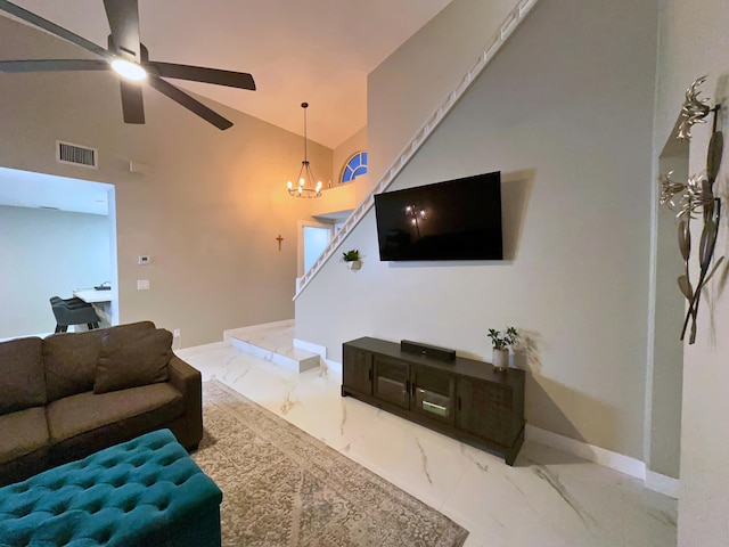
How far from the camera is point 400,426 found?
2.60 metres

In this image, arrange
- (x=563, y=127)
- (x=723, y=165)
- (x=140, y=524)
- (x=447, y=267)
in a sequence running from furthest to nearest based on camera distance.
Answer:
(x=447, y=267)
(x=563, y=127)
(x=140, y=524)
(x=723, y=165)

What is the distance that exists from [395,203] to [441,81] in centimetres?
228

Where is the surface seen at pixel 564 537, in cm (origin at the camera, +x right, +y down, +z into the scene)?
(104, 137, 154)

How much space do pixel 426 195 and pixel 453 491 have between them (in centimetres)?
227

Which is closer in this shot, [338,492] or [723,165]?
[723,165]

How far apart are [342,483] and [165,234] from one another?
406cm

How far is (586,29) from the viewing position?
81.7 inches

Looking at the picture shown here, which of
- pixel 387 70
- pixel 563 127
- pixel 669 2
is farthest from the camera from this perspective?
pixel 387 70

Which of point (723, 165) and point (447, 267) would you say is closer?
point (723, 165)

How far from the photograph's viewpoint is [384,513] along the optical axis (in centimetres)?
169

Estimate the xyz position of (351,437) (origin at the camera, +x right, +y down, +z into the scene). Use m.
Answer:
(-0.11, 1.35, 2.45)

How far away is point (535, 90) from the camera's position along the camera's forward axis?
2277 mm

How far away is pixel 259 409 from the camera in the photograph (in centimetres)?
288

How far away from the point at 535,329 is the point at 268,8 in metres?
4.28

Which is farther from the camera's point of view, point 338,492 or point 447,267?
point 447,267

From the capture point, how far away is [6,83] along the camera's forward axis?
3.07 meters

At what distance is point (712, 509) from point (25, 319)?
8312 mm

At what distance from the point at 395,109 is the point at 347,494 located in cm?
469

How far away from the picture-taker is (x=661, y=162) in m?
1.81

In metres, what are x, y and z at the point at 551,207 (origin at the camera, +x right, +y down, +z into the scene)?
(1.42, -0.50, 2.24)

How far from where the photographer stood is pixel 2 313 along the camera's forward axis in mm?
5012

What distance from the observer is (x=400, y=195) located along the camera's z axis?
2.94 meters
